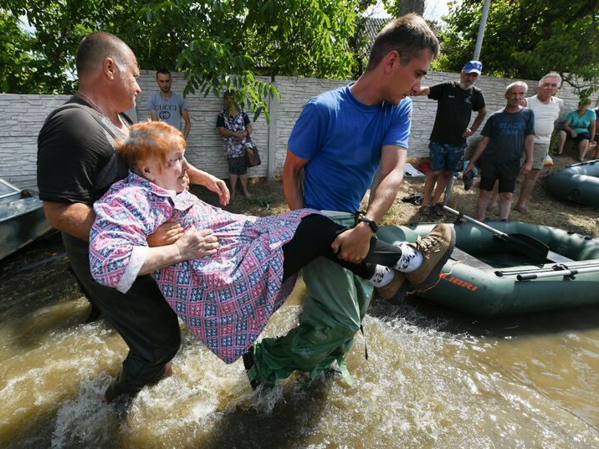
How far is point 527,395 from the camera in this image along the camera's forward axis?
2.74 m

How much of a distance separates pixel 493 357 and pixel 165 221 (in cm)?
310

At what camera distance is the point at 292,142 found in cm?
216

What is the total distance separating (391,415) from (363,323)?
1.12 m

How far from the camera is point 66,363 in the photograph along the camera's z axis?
2.84m

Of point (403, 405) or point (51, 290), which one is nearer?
point (403, 405)

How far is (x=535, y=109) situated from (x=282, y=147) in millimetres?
4388

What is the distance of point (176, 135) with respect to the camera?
1.80m

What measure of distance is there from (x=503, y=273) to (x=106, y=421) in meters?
3.76

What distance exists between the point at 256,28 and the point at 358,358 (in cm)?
556

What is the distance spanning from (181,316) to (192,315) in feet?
0.19

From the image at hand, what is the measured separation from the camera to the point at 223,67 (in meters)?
4.92

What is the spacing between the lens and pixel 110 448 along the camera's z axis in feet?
7.10

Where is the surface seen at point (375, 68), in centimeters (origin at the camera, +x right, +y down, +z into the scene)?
(43, -89, 201)

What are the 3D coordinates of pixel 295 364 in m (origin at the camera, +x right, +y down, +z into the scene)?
(-0.03, 0.95, 2.36)

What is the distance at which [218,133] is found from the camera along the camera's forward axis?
20.8 ft

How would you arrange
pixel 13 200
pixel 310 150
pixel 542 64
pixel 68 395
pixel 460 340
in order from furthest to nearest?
pixel 542 64 > pixel 13 200 > pixel 460 340 > pixel 68 395 > pixel 310 150

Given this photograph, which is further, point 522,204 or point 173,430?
point 522,204

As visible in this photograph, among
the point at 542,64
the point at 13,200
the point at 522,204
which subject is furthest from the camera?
the point at 542,64

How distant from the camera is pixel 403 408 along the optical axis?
2.54 meters

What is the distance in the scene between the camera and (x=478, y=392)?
9.00 feet

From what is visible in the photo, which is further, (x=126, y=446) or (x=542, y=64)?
(x=542, y=64)

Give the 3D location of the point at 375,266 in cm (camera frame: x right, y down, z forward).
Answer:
(46, 26, 214)
